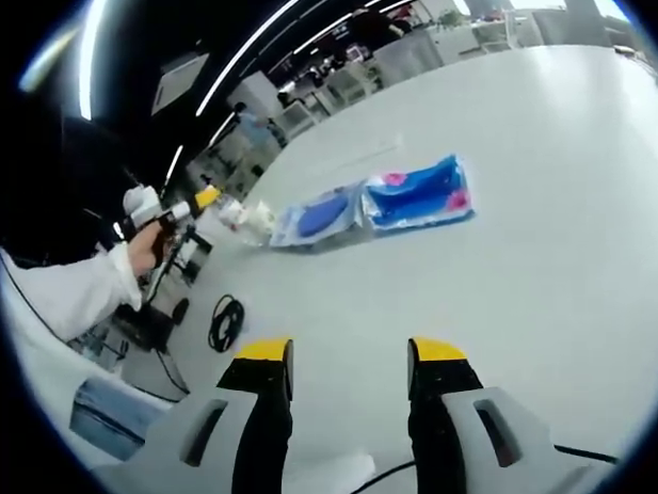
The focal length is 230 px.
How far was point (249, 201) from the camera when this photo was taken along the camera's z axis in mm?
881

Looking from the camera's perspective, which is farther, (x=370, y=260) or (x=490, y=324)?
(x=370, y=260)

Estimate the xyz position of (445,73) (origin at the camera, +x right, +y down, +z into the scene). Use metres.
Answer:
(0.388, -0.598, 0.525)

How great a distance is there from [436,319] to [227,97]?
5.844m

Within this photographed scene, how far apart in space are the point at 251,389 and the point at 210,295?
1.859 feet

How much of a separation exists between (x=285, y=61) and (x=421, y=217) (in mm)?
3777

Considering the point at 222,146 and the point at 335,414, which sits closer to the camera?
the point at 335,414

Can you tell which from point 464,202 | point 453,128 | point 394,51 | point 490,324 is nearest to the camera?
point 490,324

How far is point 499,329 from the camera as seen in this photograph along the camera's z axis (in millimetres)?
127

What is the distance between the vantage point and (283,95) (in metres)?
2.669

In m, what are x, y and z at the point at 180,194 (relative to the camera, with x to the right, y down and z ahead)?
(-3.711, -1.246, 4.629)

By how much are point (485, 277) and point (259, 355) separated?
18.0 cm

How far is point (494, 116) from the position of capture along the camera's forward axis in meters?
0.258

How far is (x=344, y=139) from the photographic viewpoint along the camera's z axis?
0.605 m

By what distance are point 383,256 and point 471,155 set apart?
0.634ft

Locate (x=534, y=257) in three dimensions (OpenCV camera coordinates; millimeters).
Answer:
(174, 11, 133)

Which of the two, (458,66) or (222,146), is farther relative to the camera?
(222,146)

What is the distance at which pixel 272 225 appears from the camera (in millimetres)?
434

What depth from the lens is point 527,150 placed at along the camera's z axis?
0.185 meters

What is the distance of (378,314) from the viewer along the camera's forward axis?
0.694 ft

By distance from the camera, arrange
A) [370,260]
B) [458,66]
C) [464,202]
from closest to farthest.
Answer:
[464,202] → [370,260] → [458,66]

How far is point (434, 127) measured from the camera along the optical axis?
35.1 cm

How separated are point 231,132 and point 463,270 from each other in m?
5.655
